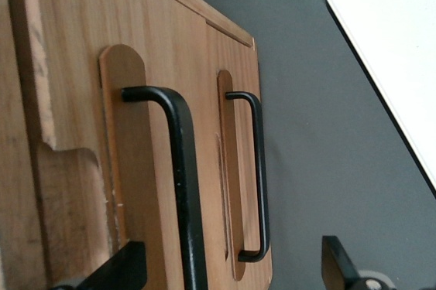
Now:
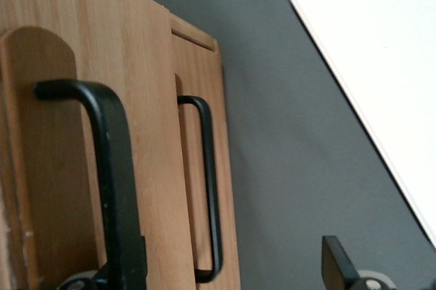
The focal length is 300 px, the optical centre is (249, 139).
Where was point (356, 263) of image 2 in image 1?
[384, 249]
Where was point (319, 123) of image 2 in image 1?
[352, 117]
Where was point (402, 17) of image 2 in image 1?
[435, 18]
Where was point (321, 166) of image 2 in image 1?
[353, 158]
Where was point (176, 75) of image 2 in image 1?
[227, 73]
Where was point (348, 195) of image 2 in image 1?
[378, 185]
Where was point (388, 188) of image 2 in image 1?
[417, 179]
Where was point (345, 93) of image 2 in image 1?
[377, 89]
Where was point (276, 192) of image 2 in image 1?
[309, 182]
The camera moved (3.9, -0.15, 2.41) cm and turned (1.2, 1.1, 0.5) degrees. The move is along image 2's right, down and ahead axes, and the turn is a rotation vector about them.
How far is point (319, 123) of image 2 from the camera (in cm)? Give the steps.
Same point in image 1: (352, 117)
Lens distortion: small
With the camera's turn undone = (352, 117) rotated by (-1.2, -1.1, -0.5) degrees = (345, 123)
Shift in x = 345 - 319 = 26 px
Pixels from centre = 345 - 249 = 96 px
Depth = (focal length · move right - pixels from centre · move ahead) / shift = (300 · 3.9 - 96 · 2.41) / 26 = (1170 - 231.36) / 26 = 938.64 / 26 = 36.1 cm
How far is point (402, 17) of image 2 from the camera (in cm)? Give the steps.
Same point in image 1: (435, 18)
Lens distortion: small
With the camera's turn undone = (435, 18) rotated by (-1.2, -1.1, -0.5) degrees = (425, 25)
Shift in x = 425 - 402 = 23 px
Pixels from centre = 425 - 249 = 176 px
Depth = (focal length · move right - pixels from centre · move ahead) / shift = (300 · 3.9 - 176 · 2.41) / 23 = (1170 - 424.16) / 23 = 745.84 / 23 = 32.4 cm
